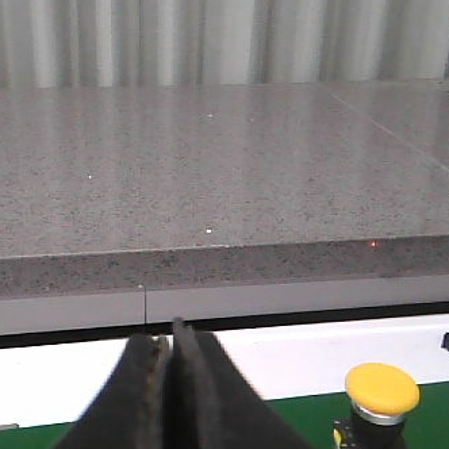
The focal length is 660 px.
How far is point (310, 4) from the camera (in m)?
1.104
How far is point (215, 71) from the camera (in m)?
1.143
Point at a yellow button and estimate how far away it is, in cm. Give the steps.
Pixel: (380, 388)
Edges: (346, 388), (418, 388)
Size in the image = 418 - 346 = 72 px
Real size ≈ 3.6 cm
Depth = focal length * real size / size in the image = 660 * 3.6 / 72 = 33.0 cm
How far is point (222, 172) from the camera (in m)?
0.775
